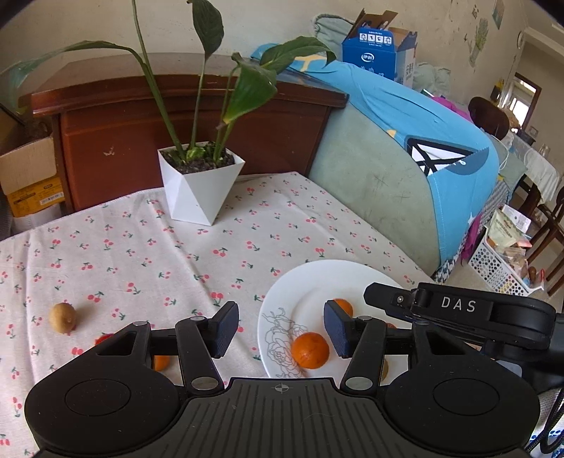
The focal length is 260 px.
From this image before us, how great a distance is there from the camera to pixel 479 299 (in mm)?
103

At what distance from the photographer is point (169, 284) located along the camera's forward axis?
0.247 metres

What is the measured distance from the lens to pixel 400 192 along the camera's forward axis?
0.405 m

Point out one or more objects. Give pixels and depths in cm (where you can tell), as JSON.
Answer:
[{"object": "small red fruit", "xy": [102, 339]}, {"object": "kiwi", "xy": [62, 317], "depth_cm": 16.2}, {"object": "white faceted pot", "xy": [197, 187], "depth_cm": 27.9}, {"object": "plate", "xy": [317, 278], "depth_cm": 29.2}]

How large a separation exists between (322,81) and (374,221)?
0.975ft

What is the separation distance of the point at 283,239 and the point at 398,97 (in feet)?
0.985

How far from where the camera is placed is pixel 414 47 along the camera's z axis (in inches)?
19.79

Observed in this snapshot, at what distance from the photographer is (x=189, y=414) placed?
1.91 inches

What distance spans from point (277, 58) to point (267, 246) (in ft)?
0.744

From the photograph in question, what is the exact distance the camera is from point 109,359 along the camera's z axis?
6.2 centimetres

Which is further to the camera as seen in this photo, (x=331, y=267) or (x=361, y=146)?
(x=361, y=146)

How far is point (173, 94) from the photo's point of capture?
25.4cm

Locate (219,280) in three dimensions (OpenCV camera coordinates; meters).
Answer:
(-0.067, 0.039, 0.271)

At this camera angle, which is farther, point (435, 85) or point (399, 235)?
point (435, 85)

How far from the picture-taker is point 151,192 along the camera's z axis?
13.31 inches

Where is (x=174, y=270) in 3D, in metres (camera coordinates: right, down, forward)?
(-0.115, 0.028, 0.260)

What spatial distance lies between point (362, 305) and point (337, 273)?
0.048 meters
